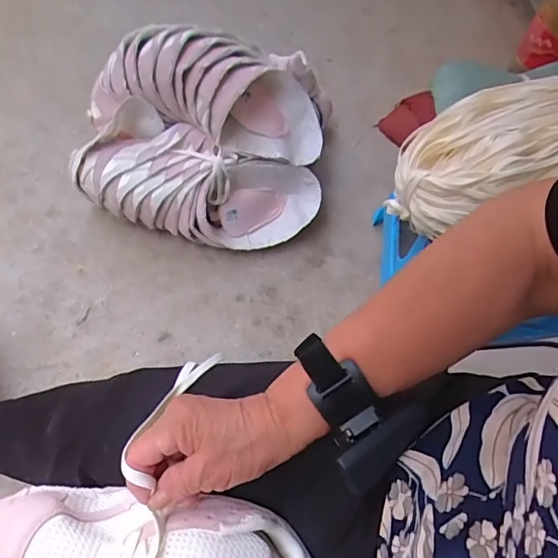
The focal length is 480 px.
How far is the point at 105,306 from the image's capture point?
2.661 feet

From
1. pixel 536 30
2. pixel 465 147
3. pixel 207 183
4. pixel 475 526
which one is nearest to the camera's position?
pixel 475 526

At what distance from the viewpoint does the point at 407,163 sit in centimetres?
62.9

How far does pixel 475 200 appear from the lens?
1.831 feet

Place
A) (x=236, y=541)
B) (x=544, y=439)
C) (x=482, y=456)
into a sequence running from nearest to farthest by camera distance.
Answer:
1. (x=544, y=439)
2. (x=482, y=456)
3. (x=236, y=541)

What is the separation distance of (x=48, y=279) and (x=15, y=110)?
48.6 cm

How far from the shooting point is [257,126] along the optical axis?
34.45 inches

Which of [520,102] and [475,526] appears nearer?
[475,526]

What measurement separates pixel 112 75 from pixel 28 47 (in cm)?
57.7

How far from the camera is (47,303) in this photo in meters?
0.83

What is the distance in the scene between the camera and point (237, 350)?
30.11 inches

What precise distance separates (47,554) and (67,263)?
63.5 centimetres

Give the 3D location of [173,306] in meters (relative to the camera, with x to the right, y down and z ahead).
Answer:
(-0.184, 0.048, 0.835)

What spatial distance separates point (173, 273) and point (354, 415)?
60.9 centimetres

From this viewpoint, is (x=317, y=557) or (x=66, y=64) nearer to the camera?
(x=317, y=557)

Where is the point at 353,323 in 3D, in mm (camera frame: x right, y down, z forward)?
(48, 28, 310)

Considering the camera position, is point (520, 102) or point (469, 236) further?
point (520, 102)

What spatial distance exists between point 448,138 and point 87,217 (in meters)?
0.67

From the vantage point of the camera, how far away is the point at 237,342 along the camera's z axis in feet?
2.53

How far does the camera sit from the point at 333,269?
919mm

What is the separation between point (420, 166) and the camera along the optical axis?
0.60 m

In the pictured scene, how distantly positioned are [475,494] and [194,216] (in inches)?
25.46

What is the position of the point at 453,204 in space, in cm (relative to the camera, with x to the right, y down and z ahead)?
(20.4, -8.7, 56.6)
